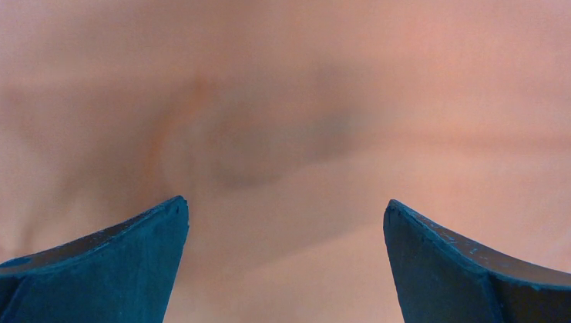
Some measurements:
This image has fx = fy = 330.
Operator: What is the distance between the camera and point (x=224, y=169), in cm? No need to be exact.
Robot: 16 cm.
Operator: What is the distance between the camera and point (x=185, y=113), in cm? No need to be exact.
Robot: 15 cm.
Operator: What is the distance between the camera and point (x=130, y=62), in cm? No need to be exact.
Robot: 13 cm.
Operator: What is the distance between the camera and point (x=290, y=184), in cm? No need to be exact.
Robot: 18 cm.
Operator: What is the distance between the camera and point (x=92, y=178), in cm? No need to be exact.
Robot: 14 cm.
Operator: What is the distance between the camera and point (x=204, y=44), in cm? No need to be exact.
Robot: 14 cm.
